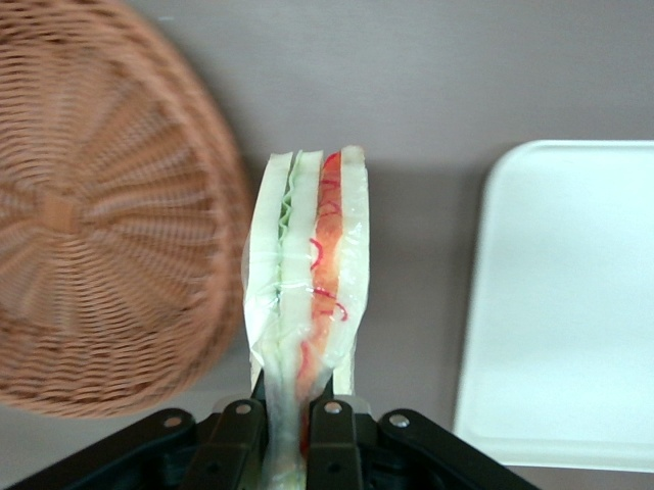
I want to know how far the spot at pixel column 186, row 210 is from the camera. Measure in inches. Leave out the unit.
10.8
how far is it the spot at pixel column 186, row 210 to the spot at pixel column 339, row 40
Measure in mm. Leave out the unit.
151
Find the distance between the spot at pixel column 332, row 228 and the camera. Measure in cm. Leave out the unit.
15.7
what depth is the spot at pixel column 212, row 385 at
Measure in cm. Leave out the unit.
33.9
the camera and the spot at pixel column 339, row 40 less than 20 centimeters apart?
no
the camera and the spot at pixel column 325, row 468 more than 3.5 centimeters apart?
yes
